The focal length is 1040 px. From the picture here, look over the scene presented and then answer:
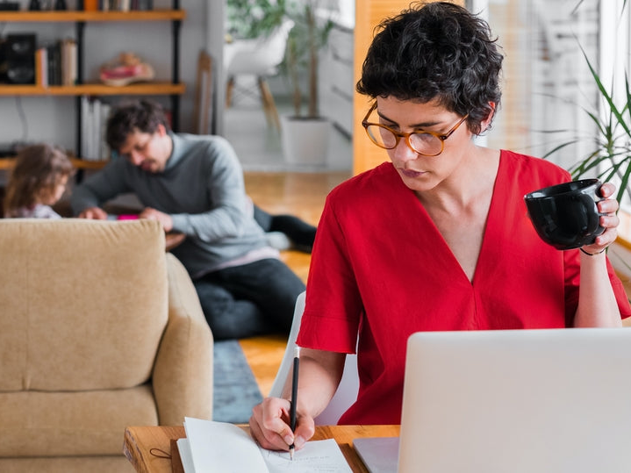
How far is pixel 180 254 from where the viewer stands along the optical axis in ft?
12.9

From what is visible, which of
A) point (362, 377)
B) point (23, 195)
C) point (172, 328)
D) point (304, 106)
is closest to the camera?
point (362, 377)

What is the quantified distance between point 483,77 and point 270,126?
178 inches

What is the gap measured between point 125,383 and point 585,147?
100 inches

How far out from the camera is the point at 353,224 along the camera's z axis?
1.51 metres

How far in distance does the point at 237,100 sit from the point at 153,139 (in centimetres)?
209

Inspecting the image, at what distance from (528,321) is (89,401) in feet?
4.19

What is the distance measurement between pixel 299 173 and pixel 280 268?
194cm

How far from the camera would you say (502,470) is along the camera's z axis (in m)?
1.04

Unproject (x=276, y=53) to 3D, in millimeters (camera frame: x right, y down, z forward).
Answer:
(-214, -1010, 5723)

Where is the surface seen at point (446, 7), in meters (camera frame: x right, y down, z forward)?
(0.18, -0.31, 1.41)

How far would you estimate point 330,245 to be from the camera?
153cm

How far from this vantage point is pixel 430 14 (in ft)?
4.55

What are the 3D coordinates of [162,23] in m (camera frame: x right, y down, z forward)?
(-0.94, -1.31, 6.32)

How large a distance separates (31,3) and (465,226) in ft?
16.4

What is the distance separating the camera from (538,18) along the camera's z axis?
4348 millimetres

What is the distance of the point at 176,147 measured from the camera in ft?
12.7

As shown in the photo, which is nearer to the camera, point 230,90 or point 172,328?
point 172,328

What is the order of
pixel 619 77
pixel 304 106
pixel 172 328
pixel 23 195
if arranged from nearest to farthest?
pixel 172 328 → pixel 23 195 → pixel 619 77 → pixel 304 106

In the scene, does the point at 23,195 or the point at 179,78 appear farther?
the point at 179,78

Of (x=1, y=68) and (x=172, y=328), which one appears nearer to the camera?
(x=172, y=328)

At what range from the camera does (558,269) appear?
150cm

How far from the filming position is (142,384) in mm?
2517
